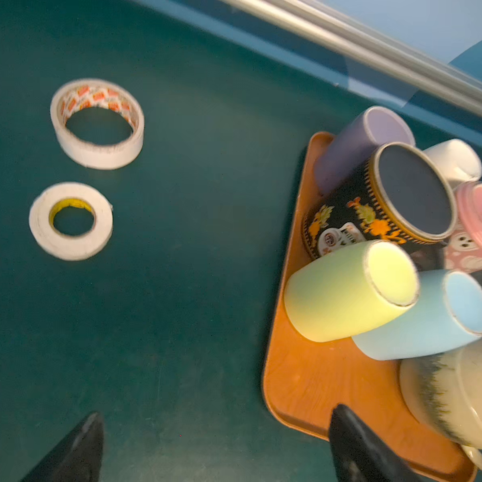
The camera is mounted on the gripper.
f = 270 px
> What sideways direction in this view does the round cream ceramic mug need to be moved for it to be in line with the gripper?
left
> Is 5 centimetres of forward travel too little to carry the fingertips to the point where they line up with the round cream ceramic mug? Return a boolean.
True
